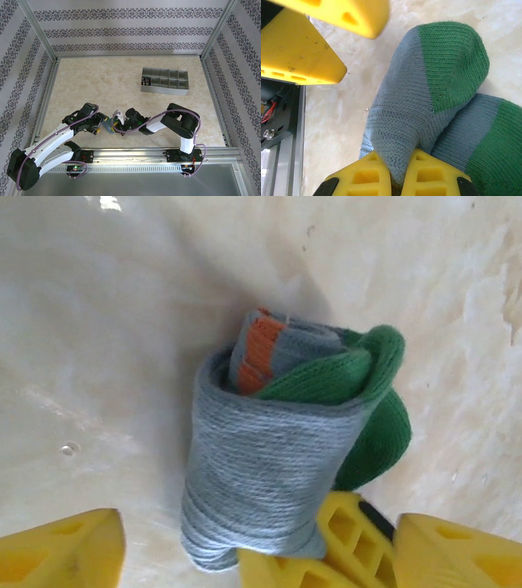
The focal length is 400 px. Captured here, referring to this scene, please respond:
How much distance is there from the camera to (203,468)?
11.8 centimetres

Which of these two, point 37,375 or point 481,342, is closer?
point 37,375

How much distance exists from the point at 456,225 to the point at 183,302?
0.118 m

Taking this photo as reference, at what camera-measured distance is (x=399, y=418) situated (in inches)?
5.78

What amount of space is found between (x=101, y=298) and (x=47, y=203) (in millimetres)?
26

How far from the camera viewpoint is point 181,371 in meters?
0.134

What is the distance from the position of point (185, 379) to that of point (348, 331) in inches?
2.24

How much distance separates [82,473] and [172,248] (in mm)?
80

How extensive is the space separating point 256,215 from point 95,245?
47mm

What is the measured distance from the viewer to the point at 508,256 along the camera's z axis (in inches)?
7.49

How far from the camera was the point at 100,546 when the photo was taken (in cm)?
8.2

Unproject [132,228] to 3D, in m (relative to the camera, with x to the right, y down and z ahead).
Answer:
(-0.034, -0.043, 0.104)

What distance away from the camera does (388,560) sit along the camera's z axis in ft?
0.496

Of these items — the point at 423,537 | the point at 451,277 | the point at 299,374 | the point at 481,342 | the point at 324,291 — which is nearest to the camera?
the point at 423,537

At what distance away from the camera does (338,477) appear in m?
0.168

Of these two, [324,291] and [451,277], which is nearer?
[324,291]

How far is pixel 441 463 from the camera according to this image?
26.8 cm

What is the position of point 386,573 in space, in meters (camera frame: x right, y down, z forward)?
(0.046, 0.067, 0.150)

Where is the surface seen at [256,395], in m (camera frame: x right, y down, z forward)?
(-0.001, 0.001, 0.105)

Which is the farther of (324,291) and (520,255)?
(520,255)

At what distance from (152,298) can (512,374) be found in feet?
0.776

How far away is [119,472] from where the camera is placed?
0.142 meters

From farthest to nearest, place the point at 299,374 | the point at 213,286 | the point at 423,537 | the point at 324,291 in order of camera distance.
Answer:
the point at 324,291
the point at 213,286
the point at 299,374
the point at 423,537
